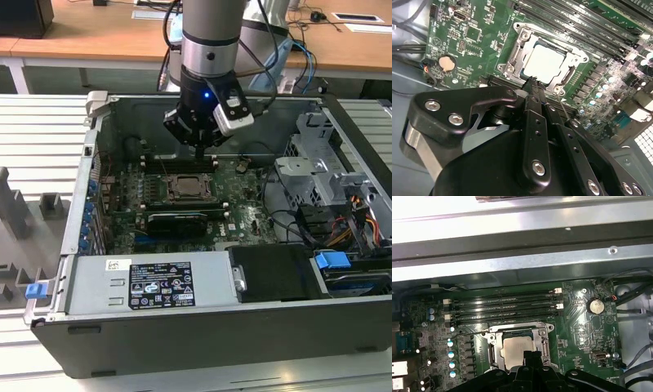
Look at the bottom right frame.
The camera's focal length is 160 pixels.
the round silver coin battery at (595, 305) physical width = 0.023 m
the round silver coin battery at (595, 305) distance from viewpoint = 0.222 m
